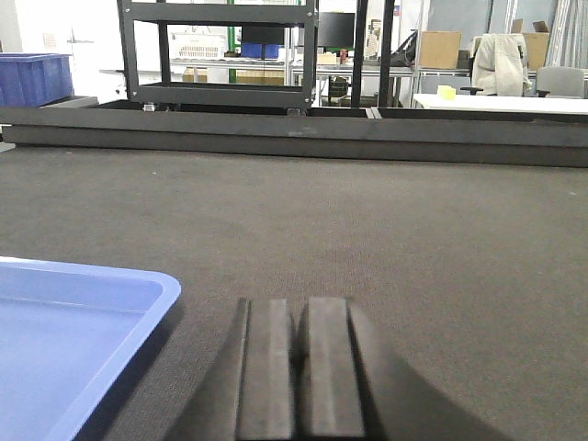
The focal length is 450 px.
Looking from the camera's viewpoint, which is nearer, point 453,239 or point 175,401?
point 175,401

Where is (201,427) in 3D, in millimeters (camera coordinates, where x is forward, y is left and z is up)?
(69, 14, -34)

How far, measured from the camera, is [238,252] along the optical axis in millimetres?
524

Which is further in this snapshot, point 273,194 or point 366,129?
point 366,129

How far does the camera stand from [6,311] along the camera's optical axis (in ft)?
1.307

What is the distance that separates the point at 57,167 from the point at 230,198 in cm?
37.1

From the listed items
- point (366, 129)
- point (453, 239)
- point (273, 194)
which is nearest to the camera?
point (453, 239)

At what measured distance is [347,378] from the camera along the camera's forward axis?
0.082 meters

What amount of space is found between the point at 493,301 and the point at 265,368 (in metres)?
0.409

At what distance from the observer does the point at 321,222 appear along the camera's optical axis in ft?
2.012

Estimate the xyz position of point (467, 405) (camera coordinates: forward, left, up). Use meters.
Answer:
(0.318, -0.123, -0.142)

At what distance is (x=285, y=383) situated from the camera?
8.1 centimetres

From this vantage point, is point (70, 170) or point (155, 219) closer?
point (155, 219)

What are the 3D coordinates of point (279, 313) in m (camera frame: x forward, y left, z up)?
(0.100, 0.003, -0.024)

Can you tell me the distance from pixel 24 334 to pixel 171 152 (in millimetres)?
613

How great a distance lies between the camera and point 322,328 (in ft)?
0.315

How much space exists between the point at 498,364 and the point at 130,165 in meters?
0.712

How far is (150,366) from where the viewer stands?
0.337m

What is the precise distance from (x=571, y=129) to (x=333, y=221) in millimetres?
599

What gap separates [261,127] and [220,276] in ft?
1.659

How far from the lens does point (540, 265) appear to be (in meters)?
0.507

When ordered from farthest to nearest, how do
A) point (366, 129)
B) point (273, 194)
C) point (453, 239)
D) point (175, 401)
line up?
point (366, 129), point (273, 194), point (453, 239), point (175, 401)

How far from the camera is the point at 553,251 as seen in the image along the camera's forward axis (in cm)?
54.6
